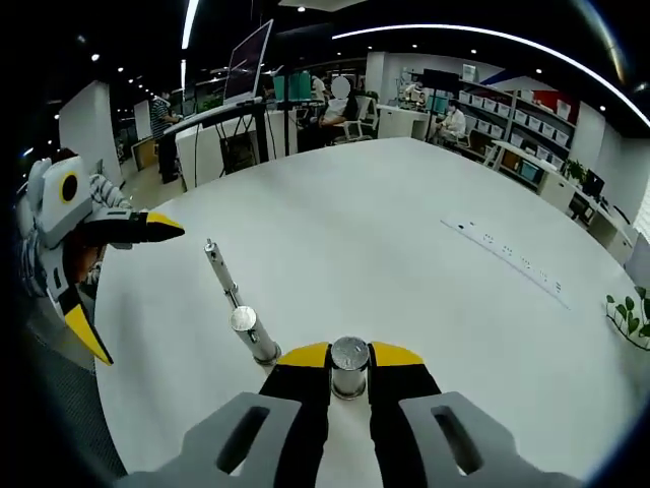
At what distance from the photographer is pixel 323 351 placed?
0.321 ft

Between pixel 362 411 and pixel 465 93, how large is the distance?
5.73m

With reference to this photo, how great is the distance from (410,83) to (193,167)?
5.30m

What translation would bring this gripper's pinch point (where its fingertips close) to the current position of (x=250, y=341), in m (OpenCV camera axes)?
(-0.063, 0.001, 0.002)

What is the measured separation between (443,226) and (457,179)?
0.29 m

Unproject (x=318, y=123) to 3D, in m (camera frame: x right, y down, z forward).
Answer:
(-0.214, -1.363, 2.060)

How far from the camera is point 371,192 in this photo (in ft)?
1.31

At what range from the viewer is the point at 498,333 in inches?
6.91

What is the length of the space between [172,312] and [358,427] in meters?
0.22

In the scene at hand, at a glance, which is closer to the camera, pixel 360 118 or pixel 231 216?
pixel 231 216

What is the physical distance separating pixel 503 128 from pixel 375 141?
463.0cm

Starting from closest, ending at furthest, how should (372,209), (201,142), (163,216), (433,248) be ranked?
(163,216) → (433,248) → (372,209) → (201,142)

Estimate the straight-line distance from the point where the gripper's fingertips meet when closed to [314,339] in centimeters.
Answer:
6.4

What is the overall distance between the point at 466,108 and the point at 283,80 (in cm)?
445.7

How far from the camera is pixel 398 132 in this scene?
292.0 centimetres

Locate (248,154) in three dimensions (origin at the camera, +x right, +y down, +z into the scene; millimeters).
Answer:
(-1048, -1105, 2188)

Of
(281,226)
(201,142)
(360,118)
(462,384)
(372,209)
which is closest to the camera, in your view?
(462,384)

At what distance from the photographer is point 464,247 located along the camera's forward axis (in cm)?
28.6

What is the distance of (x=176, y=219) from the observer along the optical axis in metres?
0.32

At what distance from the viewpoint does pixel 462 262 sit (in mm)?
261

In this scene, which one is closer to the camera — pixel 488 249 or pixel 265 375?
pixel 265 375

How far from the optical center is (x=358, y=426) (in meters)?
0.12

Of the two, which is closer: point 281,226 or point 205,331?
point 205,331

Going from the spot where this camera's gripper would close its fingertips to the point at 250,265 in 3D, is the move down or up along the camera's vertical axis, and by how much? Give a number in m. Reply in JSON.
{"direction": "up", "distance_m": 0.041}

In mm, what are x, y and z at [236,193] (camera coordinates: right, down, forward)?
(-206, -111, 392)

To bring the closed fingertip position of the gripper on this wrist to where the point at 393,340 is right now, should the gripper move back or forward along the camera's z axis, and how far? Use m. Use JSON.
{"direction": "forward", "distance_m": 0.055}

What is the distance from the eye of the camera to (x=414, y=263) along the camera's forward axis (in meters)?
0.26
